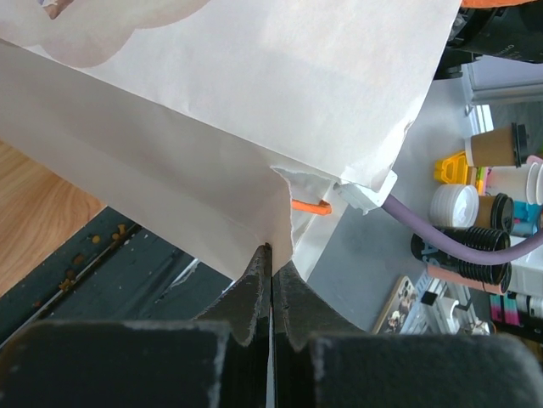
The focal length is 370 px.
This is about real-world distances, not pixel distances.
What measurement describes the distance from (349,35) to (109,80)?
0.263 ft

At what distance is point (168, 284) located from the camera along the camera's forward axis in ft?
1.161

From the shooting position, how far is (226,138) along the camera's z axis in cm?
11.7

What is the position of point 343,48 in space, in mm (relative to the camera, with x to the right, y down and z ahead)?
(23, -50, 118)

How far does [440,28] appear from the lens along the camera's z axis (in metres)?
0.121

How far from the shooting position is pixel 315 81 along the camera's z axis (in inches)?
4.58

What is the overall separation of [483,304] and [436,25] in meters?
1.027

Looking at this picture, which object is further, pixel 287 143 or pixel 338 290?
pixel 338 290

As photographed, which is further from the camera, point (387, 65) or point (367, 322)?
point (367, 322)

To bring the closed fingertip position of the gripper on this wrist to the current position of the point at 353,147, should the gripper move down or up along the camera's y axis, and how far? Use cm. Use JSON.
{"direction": "up", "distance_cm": 3.7}

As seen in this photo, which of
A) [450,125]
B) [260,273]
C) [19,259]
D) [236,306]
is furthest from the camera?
[450,125]

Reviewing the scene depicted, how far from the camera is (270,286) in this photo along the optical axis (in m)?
0.100

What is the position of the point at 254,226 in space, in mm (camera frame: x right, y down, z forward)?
(-7, 9, 140)

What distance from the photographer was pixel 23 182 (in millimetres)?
269

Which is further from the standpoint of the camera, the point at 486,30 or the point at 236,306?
the point at 486,30

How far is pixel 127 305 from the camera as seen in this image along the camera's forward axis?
0.329 meters

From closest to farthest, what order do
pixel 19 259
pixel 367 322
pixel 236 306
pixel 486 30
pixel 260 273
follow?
pixel 236 306 → pixel 260 273 → pixel 486 30 → pixel 19 259 → pixel 367 322

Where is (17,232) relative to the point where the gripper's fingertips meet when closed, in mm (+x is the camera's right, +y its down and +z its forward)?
(-188, 2, 121)

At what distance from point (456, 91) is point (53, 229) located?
742 millimetres

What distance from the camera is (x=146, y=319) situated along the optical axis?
0.356 metres

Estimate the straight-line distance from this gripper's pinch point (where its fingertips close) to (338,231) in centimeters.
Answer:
38.5

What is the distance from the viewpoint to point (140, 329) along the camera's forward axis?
0.033m

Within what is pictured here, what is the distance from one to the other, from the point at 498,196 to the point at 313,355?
2.548ft

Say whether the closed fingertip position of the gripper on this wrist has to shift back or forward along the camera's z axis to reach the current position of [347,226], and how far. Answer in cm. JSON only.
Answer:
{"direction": "forward", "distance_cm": 38.6}

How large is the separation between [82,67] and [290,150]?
77 millimetres

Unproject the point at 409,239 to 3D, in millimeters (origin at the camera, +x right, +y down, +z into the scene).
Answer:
(250, 64, 660)

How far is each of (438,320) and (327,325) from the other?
0.769 meters
